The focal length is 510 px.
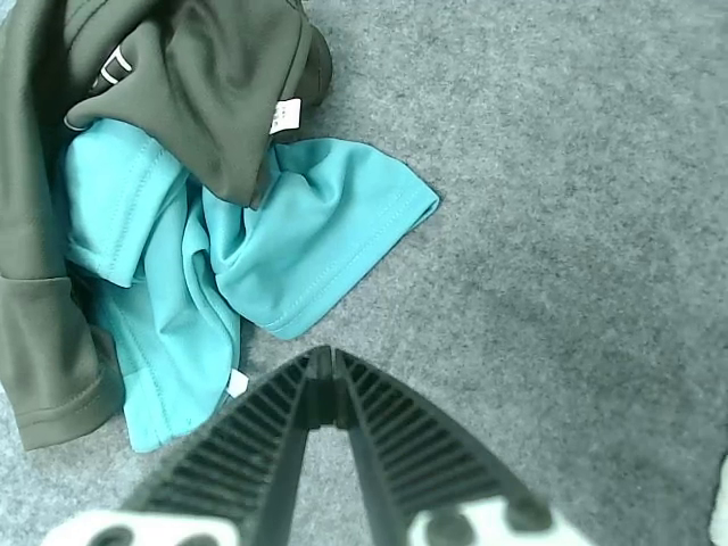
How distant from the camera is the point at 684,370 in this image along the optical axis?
10.12 inches

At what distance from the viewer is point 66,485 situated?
259 millimetres

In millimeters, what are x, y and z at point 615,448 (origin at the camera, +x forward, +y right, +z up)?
(255, 125, -86)

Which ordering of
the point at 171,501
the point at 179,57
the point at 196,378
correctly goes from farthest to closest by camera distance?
1. the point at 196,378
2. the point at 179,57
3. the point at 171,501

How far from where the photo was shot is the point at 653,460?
0.253m

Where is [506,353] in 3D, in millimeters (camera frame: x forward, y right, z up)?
(260, 73, -40)

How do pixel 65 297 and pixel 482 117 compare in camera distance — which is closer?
pixel 65 297

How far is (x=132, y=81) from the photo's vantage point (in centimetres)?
20.3

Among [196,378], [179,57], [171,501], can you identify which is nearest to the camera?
[171,501]

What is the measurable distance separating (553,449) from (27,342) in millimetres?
250

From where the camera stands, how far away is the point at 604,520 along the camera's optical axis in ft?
0.823

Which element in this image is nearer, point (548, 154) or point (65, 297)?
point (65, 297)

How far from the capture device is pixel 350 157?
260mm

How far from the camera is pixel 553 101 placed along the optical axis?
0.274 m

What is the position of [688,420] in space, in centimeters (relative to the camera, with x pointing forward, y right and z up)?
(25.5, 16.1, -7.2)

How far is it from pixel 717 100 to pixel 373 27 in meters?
0.188

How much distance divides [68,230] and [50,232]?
0.055 ft

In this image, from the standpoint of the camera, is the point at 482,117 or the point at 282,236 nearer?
the point at 282,236

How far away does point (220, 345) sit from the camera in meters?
0.248

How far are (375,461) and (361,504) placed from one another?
0.180 m

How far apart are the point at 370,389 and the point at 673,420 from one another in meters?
0.214

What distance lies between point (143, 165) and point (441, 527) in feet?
0.617

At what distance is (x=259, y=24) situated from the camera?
0.221 meters
